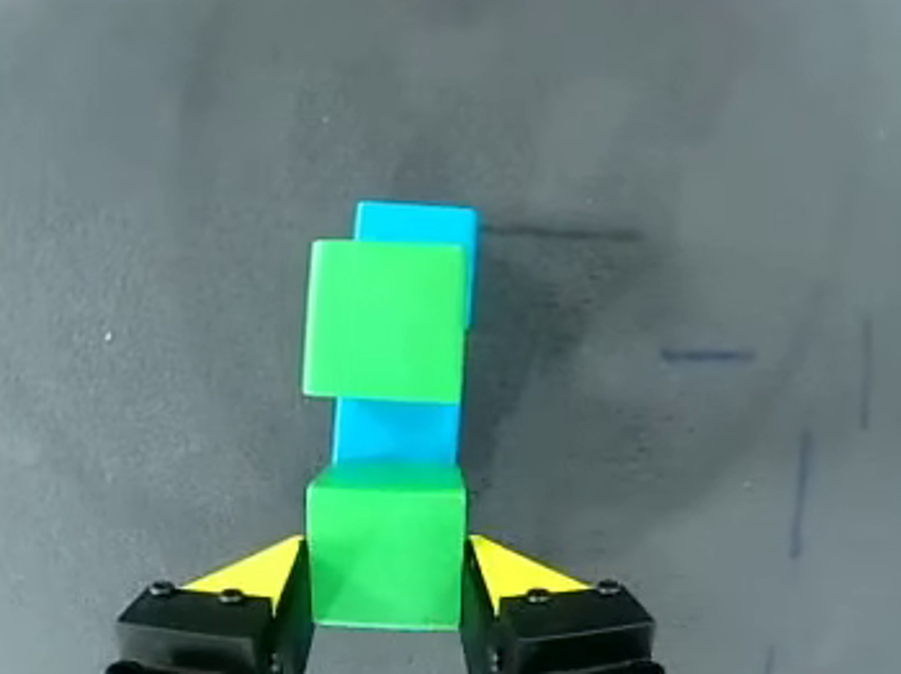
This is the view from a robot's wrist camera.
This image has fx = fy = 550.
[request] What's the depth to the green cube @ (384, 302), in mm?
[reply] 101 millimetres
[request] Planning a pinch grasp on the green cube @ (384, 302): how wide is it, in mm?
[reply] 30 millimetres
